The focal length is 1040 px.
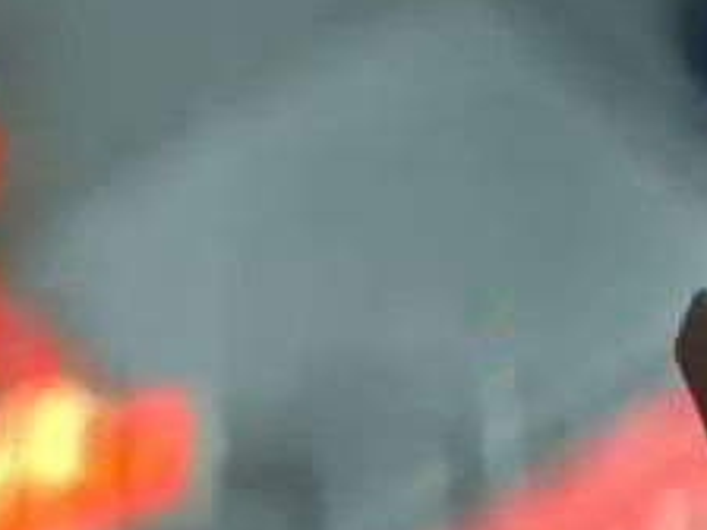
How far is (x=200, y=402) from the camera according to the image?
0.900 feet

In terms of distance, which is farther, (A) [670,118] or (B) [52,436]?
(A) [670,118]

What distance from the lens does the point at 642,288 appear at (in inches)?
11.07

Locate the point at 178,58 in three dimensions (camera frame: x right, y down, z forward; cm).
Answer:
(-5.8, -6.7, 34.1)

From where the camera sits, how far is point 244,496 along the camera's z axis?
259mm

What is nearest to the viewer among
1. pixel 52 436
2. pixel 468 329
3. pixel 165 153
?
pixel 52 436

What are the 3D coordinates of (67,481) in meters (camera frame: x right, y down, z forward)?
(-0.072, 0.054, 0.248)

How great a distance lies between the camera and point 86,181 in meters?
0.32

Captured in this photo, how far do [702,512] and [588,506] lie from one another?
0.088 feet

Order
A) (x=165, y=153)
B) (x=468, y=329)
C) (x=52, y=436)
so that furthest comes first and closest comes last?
(x=165, y=153) > (x=468, y=329) > (x=52, y=436)

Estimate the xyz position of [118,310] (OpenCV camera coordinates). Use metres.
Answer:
(-0.068, 0.013, 0.292)

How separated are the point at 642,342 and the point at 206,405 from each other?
0.11 metres

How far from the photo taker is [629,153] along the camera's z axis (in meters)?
0.30

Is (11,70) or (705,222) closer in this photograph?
(705,222)

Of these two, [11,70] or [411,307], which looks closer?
[411,307]

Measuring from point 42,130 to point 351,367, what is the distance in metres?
0.14

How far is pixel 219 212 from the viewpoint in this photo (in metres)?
0.31

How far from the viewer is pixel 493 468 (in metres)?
0.26

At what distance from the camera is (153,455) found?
0.27 meters

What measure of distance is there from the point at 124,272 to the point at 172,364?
0.04 meters

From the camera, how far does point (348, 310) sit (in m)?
0.28

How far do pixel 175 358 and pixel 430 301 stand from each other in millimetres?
72

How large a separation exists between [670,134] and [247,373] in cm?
13.6
